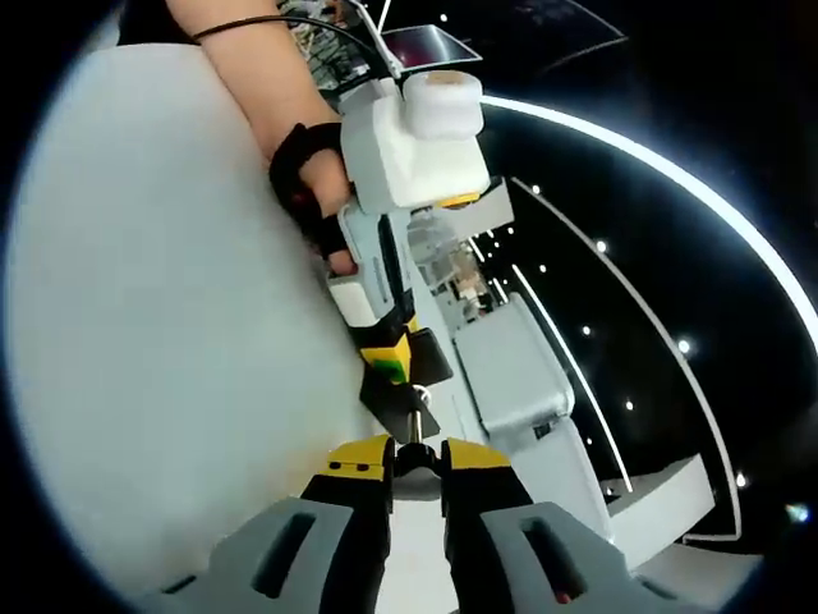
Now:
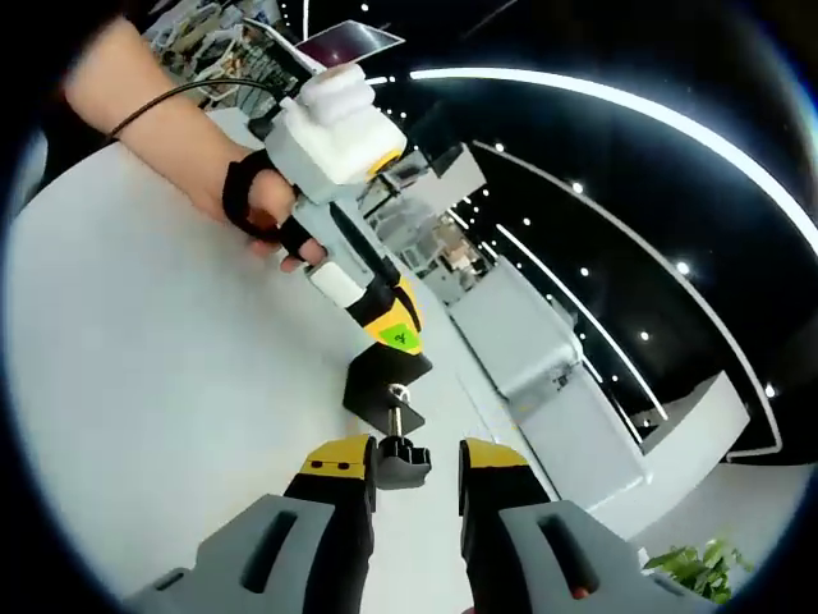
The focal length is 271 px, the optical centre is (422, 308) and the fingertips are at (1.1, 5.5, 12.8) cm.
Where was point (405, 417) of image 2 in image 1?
[425, 422]
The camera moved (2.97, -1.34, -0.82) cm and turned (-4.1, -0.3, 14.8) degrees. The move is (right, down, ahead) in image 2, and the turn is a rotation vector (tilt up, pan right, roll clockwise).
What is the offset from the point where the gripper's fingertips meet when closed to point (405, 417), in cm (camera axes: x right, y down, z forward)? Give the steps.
Same point in image 1: (425, 422)
Lens distortion: too large to triangulate
Depth by eye: about 17.4 cm
Right of the camera: about -1.2 cm
Down from the camera: about 7.4 cm
Offset = (right, down, depth) - fingertips = (-1.2, 7.4, 17.4) - (1.1, 5.5, 12.8) = (-2.3, 1.9, 4.6) cm
Is that point where the fingertips would close? no
